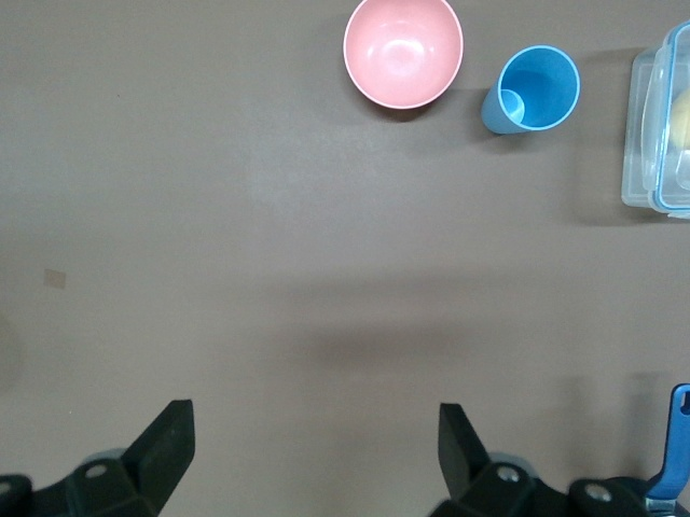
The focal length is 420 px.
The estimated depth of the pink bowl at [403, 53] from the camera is 50.9 cm.
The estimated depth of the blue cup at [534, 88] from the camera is 48.7 cm.
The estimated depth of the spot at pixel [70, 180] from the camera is 55.0 cm.
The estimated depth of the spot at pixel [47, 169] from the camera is 54.8 cm.
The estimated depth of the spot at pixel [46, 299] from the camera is 57.1 cm.
